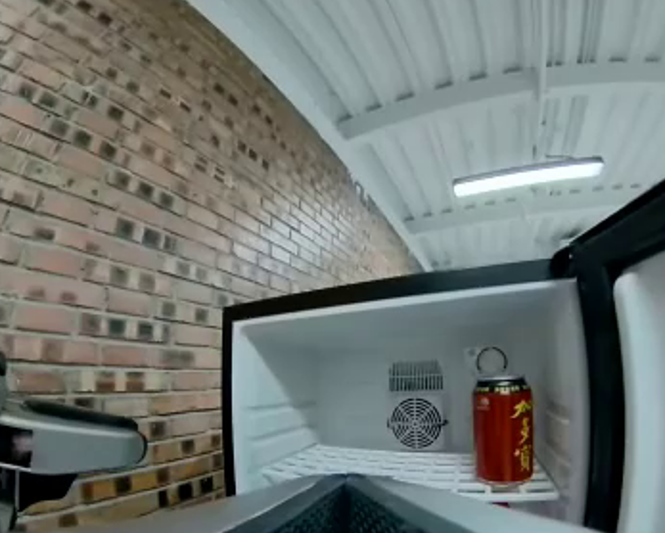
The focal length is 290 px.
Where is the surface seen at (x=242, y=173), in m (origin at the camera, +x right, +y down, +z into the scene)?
(-0.313, -0.332, 1.021)

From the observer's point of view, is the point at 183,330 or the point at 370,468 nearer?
the point at 370,468

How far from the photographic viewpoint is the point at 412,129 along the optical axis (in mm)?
1986

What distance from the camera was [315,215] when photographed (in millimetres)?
1407

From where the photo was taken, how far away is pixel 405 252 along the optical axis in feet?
8.895

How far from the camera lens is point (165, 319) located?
2.226ft

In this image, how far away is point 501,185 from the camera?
1877 millimetres

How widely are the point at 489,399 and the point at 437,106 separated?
1874 mm

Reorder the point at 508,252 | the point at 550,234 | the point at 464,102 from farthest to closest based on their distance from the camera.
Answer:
the point at 508,252, the point at 550,234, the point at 464,102

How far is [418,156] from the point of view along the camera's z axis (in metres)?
2.235

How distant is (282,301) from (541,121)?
6.752 ft

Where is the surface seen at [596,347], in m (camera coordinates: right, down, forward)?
(0.186, 0.047, 0.151)

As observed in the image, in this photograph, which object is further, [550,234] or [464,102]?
[550,234]

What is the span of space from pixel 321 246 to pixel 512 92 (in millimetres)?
1421

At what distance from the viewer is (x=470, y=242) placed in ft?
10.846

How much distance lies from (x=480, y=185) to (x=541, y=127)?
564 millimetres

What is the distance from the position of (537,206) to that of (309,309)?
3.064 metres

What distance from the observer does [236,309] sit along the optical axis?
364mm

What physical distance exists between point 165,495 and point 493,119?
2.523 meters

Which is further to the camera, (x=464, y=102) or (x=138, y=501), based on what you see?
(x=464, y=102)

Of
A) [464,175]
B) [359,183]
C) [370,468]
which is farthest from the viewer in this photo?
[464,175]

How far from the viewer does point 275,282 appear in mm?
1074

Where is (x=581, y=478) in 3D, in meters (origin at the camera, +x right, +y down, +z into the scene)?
(0.202, 0.158, 0.142)
